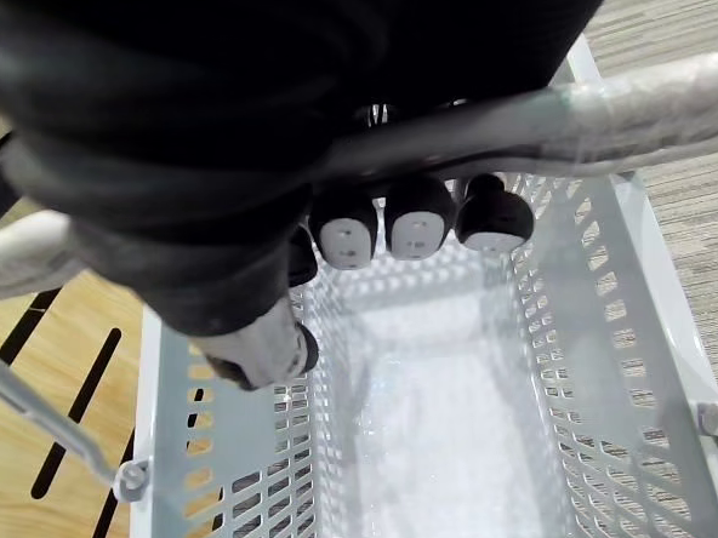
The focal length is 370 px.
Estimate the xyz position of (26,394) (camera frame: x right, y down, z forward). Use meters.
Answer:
(-0.137, 0.051, 0.142)

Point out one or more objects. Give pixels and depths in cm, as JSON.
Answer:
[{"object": "basket", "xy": [643, 370], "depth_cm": 12.4}]

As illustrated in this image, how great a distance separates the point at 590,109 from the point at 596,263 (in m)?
0.100

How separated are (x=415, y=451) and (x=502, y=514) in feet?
0.251

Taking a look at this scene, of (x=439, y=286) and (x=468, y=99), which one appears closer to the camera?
(x=468, y=99)

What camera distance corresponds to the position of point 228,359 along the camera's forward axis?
8.0cm

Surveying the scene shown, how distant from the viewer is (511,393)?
29.7 cm

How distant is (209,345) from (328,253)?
4.2 centimetres

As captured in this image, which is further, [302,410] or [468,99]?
[302,410]

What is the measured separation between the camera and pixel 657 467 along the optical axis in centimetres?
12.6

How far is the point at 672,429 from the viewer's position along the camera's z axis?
0.111 meters

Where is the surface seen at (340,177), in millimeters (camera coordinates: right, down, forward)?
(-4, -21, 83)

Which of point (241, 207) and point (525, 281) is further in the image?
point (525, 281)

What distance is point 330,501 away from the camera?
12.07 inches

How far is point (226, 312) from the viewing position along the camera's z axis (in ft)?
0.219

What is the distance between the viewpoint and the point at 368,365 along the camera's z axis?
0.320 m

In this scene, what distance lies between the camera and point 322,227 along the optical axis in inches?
3.52

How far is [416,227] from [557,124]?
1.40 inches
